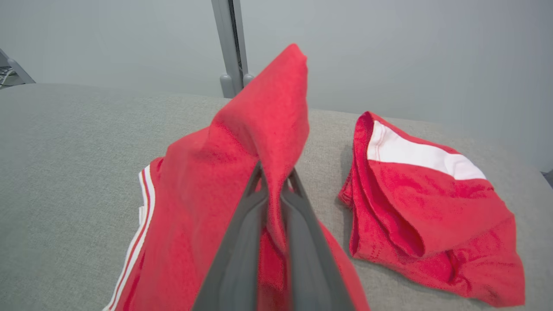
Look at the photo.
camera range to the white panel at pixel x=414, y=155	0.22 meters
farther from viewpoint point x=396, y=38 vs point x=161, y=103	Point x=396, y=38
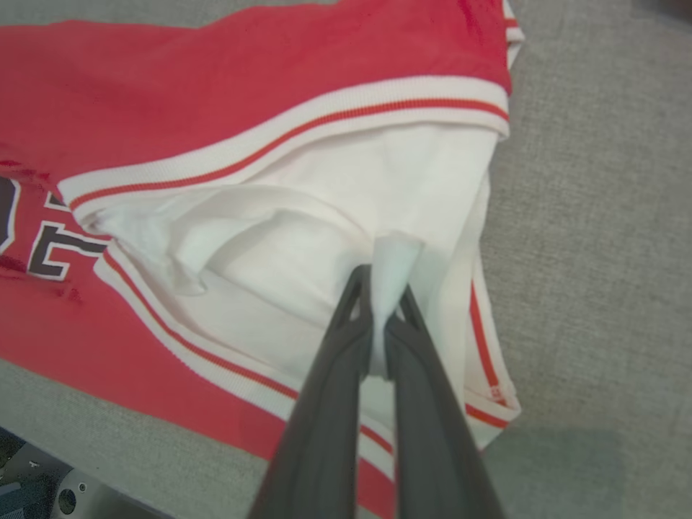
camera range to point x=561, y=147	0.12 meters
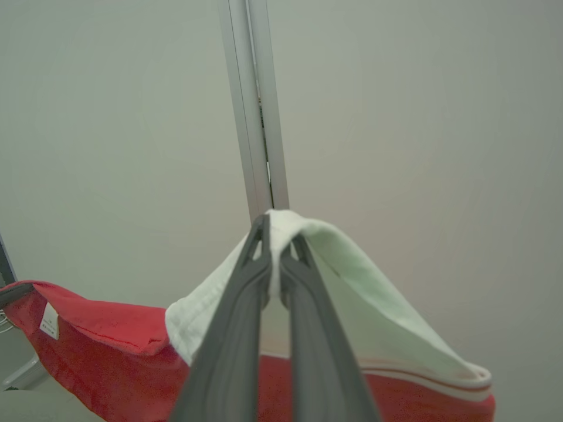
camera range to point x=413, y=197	0.42 meters
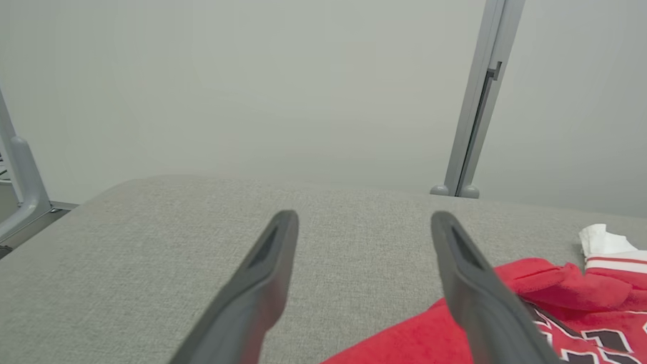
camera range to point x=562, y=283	0.23 meters
